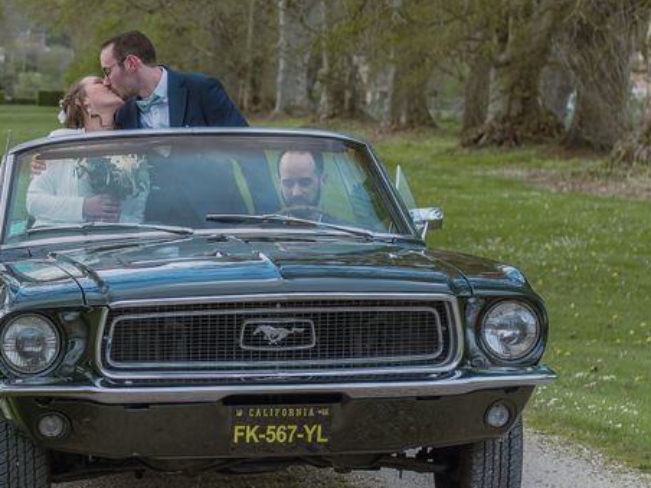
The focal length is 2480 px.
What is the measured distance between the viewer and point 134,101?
12547 millimetres

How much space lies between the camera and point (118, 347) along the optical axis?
8.39 metres

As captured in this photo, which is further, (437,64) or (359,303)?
(437,64)

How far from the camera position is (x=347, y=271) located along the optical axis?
8.80 meters

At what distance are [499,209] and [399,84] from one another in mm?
31660

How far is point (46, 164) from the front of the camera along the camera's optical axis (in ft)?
34.5

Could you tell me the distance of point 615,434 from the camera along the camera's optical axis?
12.8 meters

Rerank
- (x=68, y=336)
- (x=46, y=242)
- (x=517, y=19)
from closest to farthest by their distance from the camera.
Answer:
1. (x=68, y=336)
2. (x=46, y=242)
3. (x=517, y=19)

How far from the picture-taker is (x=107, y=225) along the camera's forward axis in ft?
33.0

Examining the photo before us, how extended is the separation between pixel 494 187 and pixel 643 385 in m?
29.2

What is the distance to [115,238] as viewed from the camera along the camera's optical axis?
388 inches

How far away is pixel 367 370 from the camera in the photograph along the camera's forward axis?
861cm

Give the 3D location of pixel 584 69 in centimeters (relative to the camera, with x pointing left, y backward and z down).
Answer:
(-571, -5479, -385)

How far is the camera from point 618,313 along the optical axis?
70.5 ft

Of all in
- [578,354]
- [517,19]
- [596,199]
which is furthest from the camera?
[517,19]

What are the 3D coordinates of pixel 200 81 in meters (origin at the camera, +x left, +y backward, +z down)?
(0.62, -12.40, -0.81)

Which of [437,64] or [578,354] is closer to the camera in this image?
[578,354]

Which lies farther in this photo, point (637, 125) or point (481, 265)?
point (637, 125)

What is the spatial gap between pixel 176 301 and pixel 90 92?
16.8ft

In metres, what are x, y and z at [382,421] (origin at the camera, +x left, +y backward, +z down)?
(-0.20, -8.60, 0.61)

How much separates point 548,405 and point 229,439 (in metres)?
5.95

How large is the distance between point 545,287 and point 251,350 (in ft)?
51.3

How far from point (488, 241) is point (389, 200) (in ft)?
64.7
